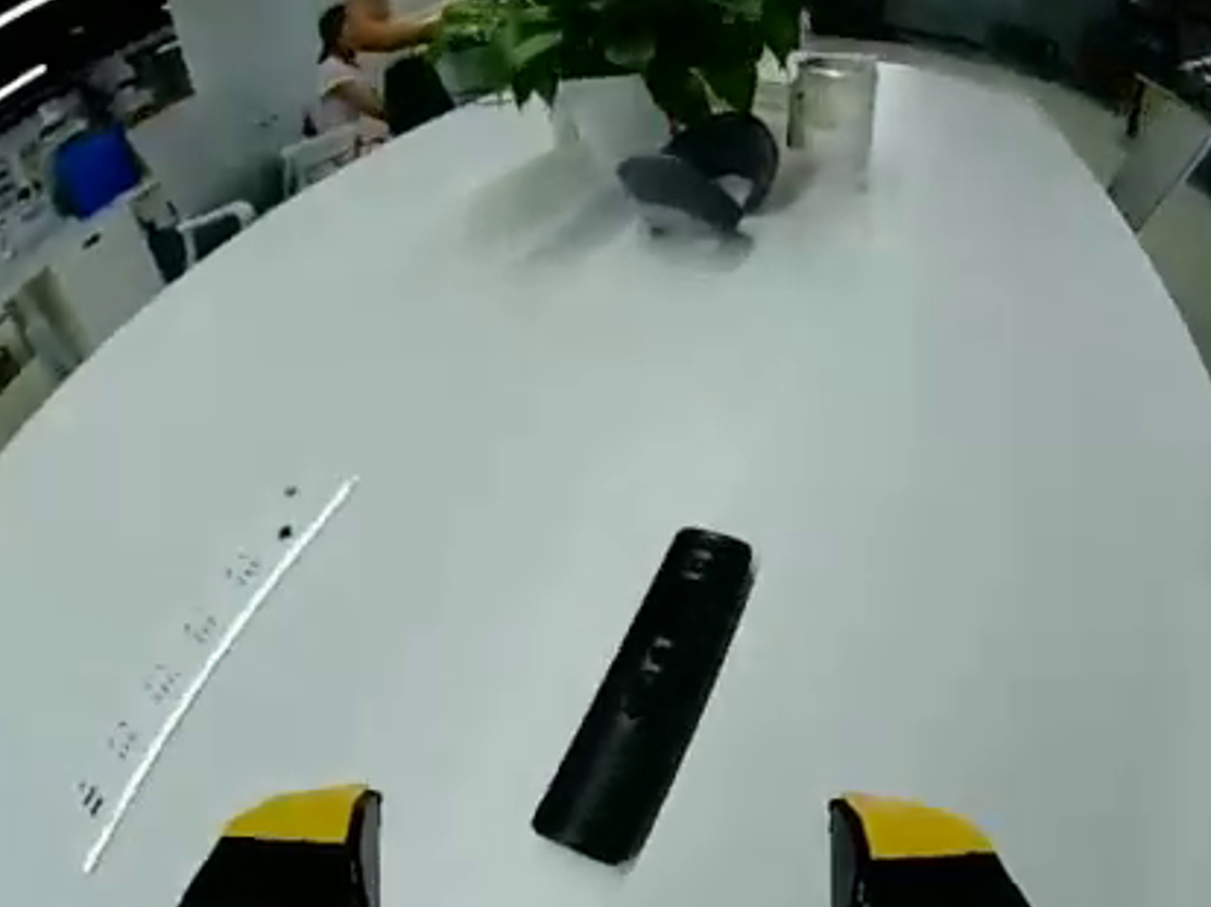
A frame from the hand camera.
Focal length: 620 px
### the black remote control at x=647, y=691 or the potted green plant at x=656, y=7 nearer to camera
The black remote control

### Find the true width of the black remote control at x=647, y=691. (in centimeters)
4.3 centimeters

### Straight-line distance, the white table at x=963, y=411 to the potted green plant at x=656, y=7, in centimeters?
41.4 centimeters

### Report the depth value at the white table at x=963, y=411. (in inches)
12.9 inches

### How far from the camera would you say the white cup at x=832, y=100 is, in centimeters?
53.0 centimeters

